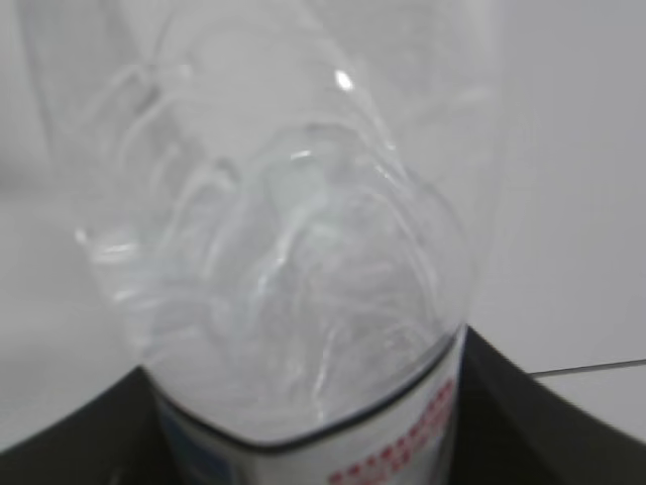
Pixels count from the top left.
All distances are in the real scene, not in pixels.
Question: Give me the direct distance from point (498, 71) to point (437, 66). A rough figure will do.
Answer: roughly 4 centimetres

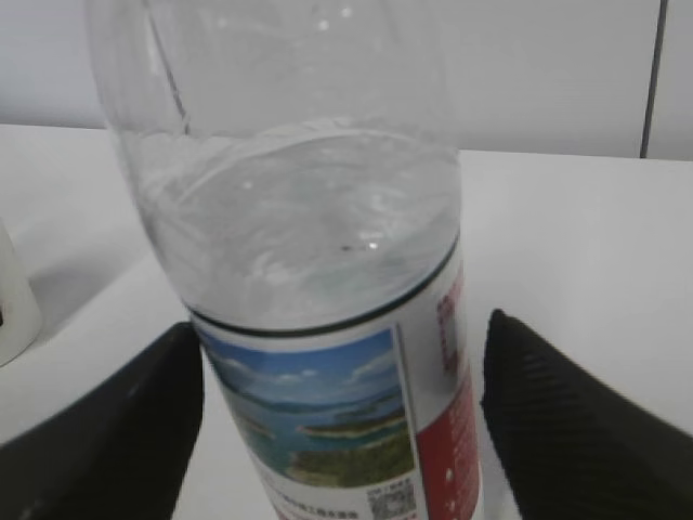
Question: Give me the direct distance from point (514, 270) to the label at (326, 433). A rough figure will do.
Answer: roughly 20 centimetres

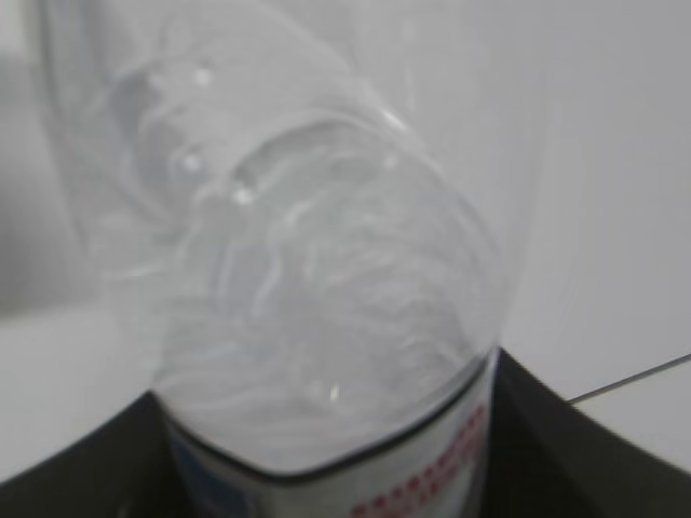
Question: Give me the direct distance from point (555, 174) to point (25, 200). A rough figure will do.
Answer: roughly 29 centimetres

